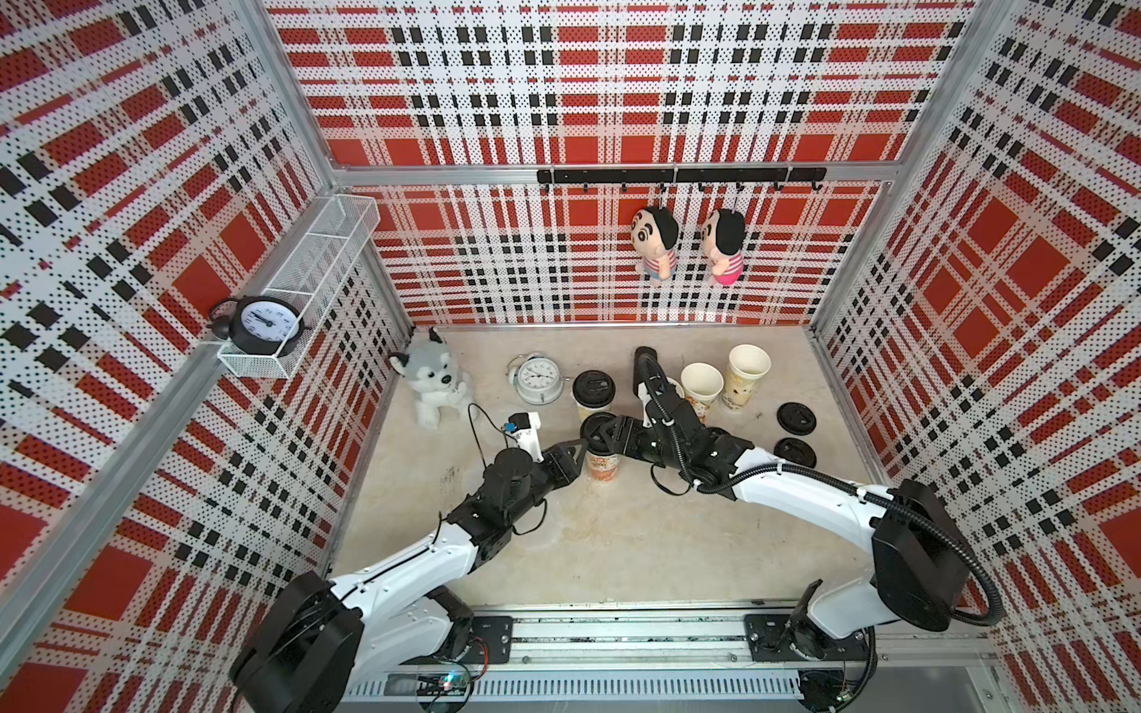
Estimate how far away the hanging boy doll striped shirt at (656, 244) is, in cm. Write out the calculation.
Endpoints: (656, 205), (656, 283)
Physical size ≈ 16.7 cm
Apparent size = 283 − 205 = 78 px
Focal length ≈ 440 px
Distance from the camera = focal length × physical size / apparent size = 440 × 16.7 / 78 = 94.2 cm
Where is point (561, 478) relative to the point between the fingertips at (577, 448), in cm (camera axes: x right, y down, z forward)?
-2.2, 3.0, -10.3
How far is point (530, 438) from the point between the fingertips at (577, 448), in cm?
12.3
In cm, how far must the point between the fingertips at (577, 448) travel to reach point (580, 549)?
20.6
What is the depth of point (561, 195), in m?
0.98
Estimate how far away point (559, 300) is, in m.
1.24
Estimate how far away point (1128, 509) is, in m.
0.55
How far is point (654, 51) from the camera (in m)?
0.77
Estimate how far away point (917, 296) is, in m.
0.91
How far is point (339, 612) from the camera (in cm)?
44.7
